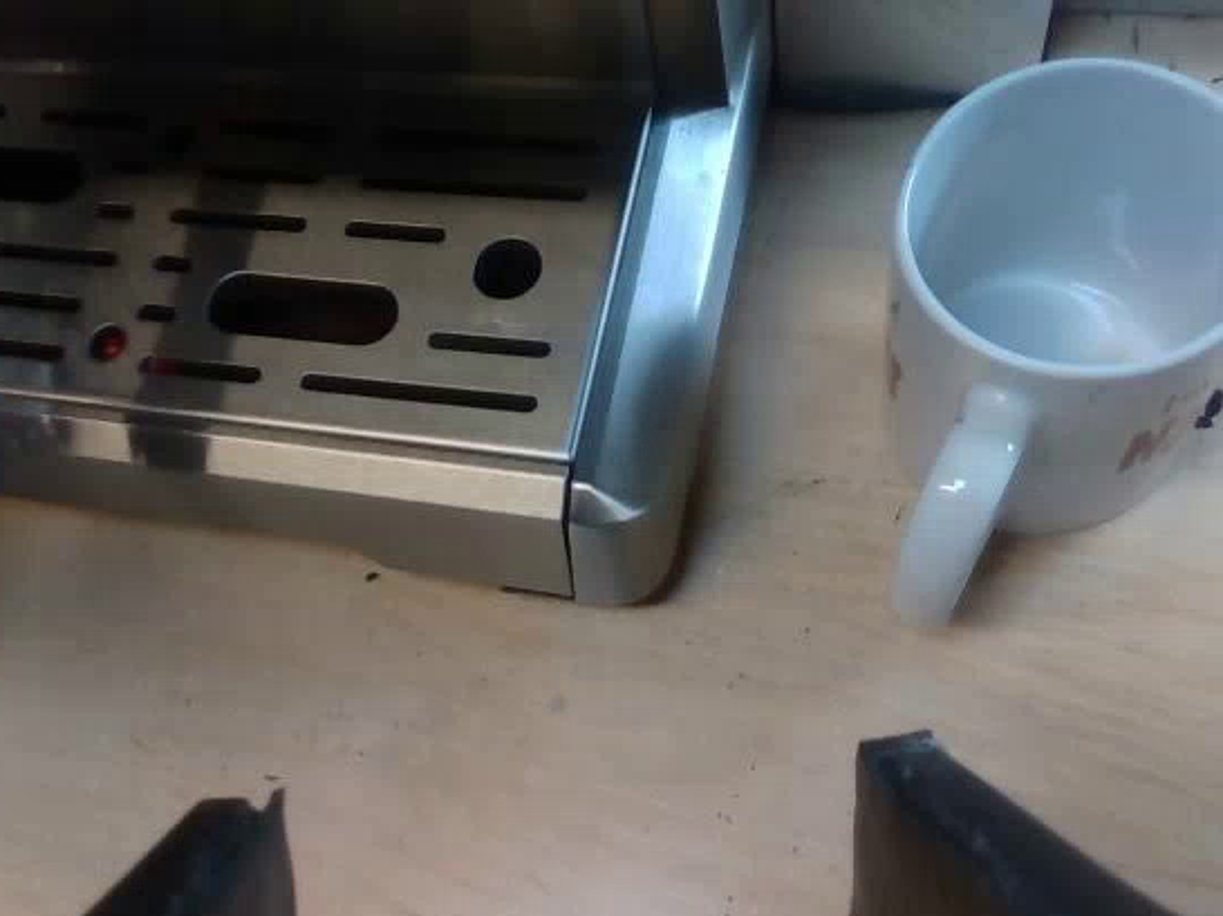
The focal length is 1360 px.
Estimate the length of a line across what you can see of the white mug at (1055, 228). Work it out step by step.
True size ≈ 12.0 cm
Endpoints: (1055, 63), (1055, 534)
Size in the image = 534 - 63 = 471 px
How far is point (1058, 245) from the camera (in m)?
0.374
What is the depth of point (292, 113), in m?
0.405
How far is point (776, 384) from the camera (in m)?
0.406
